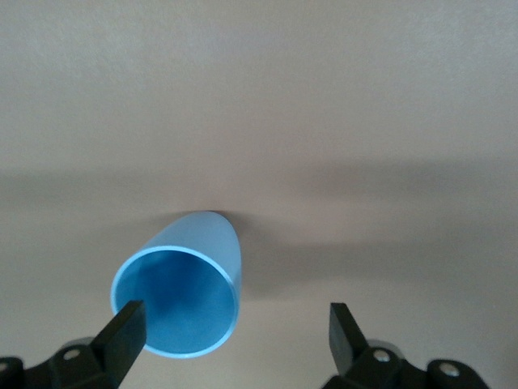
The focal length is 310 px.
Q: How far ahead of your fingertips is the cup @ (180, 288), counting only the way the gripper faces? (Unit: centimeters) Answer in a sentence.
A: Only counting the approach direction, the cup @ (180, 288) is forward of the fingertip plane by 8.7 centimeters.
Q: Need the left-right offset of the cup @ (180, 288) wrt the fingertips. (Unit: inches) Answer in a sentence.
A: The lateral move that lines the hand up with the cup @ (180, 288) is 2.1 inches left.
